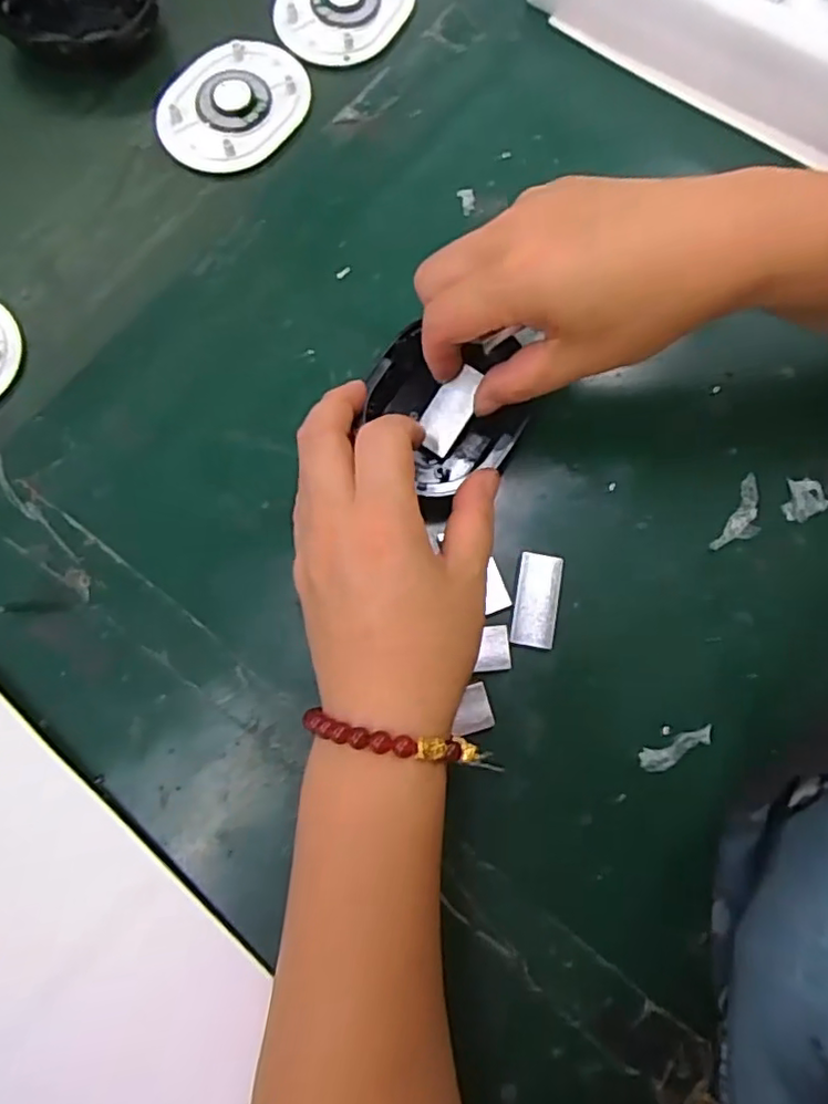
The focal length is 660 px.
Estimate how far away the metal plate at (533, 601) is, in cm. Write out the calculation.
Opposite edges: (542, 554), (530, 647)
Actual size ≈ 4.3 cm
Size in pixels = √((542 - 530)² + (647 - 554)²) = 94 px
Depth = focal length · actual size / size in pixels = 660 · 4.3 / 94 = 30.2 cm
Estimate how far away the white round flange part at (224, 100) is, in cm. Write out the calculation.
Opposite edges: (155, 107), (310, 107)
Actual size ≈ 8.6 cm
Size in pixels = 310 - 155 = 155 px
Depth = focal length · actual size / size in pixels = 660 · 8.6 / 155 = 36.6 cm
